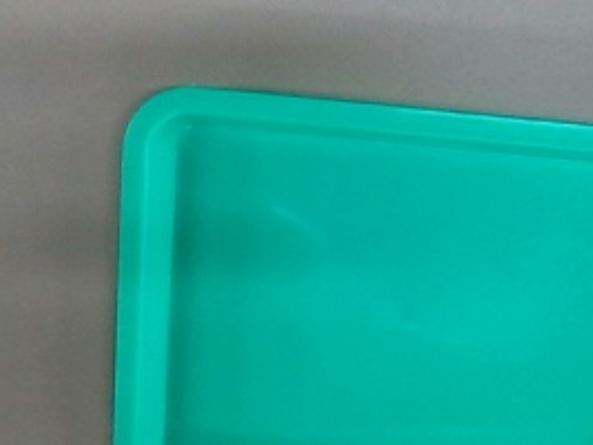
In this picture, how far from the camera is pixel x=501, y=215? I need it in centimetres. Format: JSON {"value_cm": 48.3}
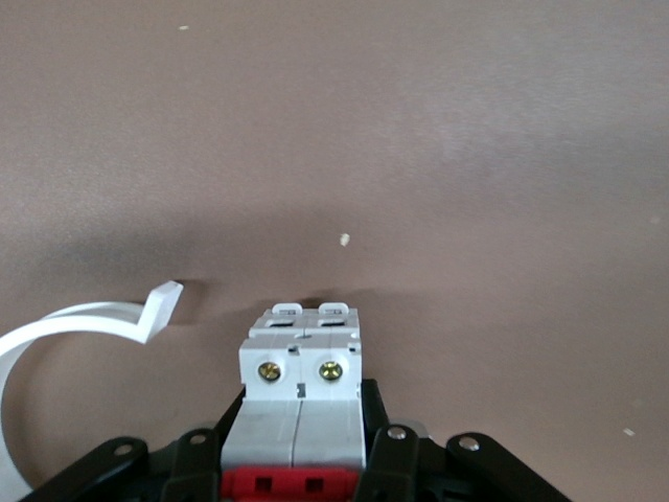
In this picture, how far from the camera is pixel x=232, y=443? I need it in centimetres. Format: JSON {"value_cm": 10.2}
